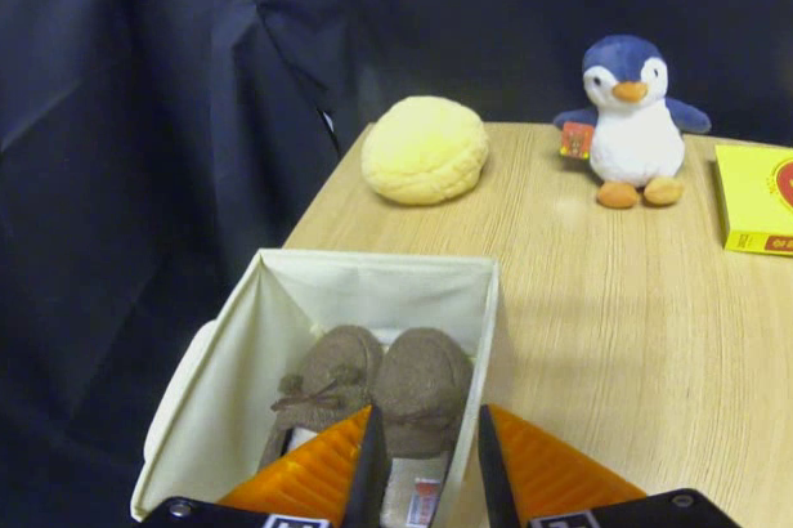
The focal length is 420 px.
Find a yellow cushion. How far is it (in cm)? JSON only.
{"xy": [425, 150], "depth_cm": 47.7}
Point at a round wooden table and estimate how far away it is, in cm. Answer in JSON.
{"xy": [690, 366], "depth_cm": 32.5}
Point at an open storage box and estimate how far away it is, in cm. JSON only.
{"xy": [214, 392], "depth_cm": 25.0}
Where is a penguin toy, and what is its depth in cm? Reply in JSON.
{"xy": [631, 121], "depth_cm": 42.5}
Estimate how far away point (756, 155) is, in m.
0.43
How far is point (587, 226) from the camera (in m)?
0.48
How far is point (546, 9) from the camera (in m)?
0.53
